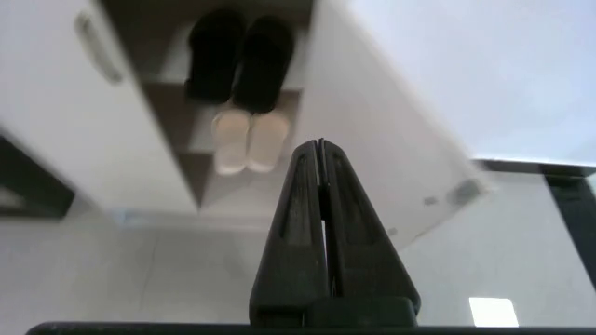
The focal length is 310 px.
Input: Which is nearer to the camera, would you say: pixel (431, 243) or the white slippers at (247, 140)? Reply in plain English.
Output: The white slippers at (247, 140) is the nearer one.
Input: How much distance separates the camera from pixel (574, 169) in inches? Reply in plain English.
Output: Its depth is about 43.5 inches.
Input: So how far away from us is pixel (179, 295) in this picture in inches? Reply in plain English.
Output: 34.3 inches.
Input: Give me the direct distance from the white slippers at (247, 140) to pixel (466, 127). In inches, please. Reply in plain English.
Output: Approximately 25.8 inches.
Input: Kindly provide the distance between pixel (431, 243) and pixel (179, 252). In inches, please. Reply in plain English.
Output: I get 30.8 inches.
